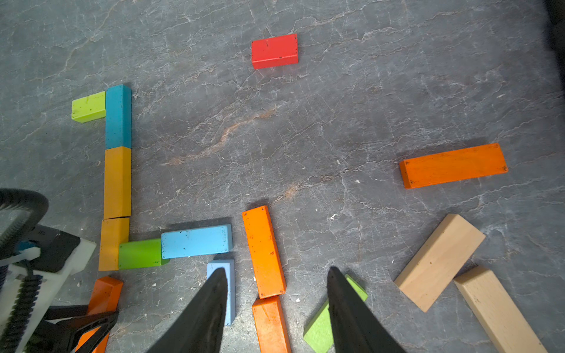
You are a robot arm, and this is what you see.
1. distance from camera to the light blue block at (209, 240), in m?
About 0.234 m.
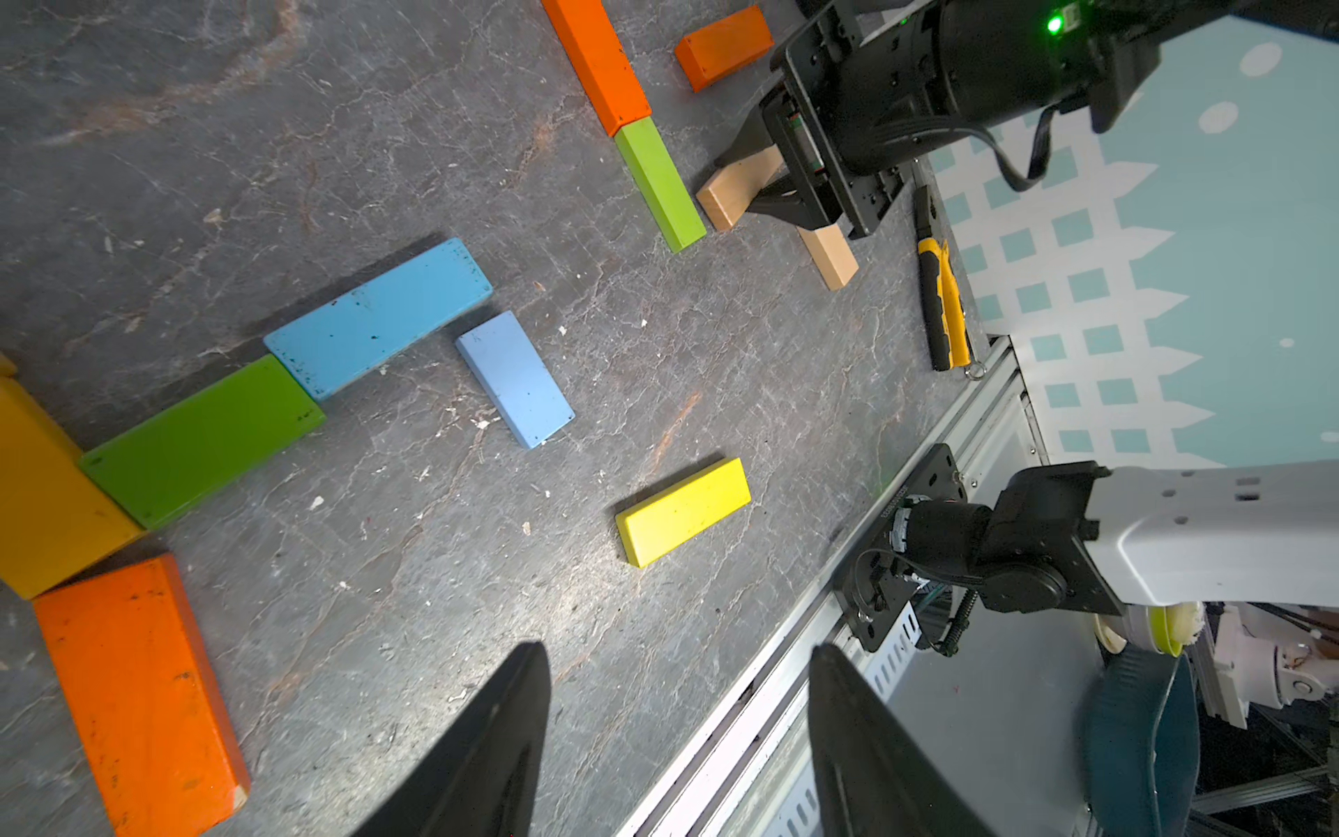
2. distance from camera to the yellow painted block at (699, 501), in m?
About 0.281 m.
